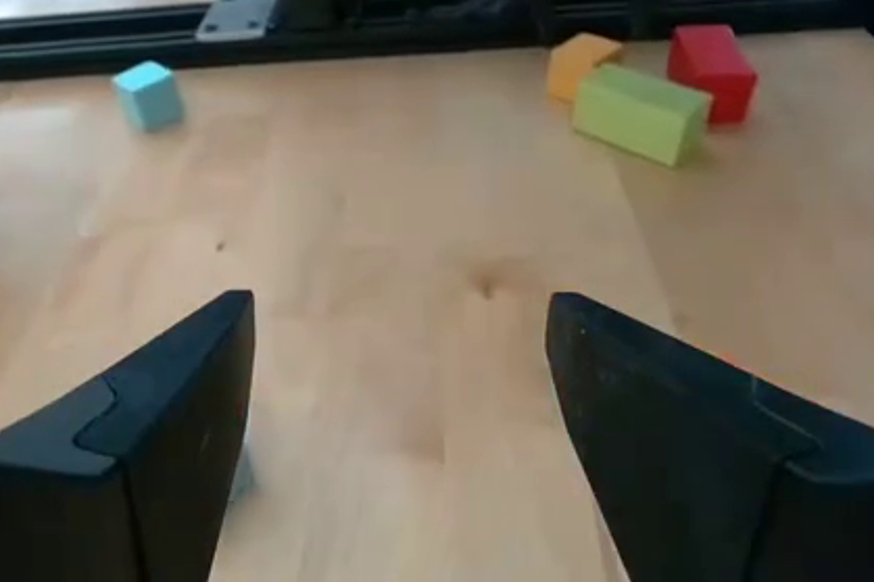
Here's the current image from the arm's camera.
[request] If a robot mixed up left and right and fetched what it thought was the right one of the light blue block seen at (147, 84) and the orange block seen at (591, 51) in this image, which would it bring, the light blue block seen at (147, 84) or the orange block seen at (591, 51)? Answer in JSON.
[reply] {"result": "the light blue block"}
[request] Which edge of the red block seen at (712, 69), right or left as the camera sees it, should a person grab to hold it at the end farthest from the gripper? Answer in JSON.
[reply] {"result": "right"}
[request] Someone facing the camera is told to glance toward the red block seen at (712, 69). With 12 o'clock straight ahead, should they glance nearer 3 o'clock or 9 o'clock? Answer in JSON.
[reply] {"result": "9 o'clock"}
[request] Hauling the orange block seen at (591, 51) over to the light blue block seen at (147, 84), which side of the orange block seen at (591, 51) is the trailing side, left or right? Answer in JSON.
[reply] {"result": "right"}
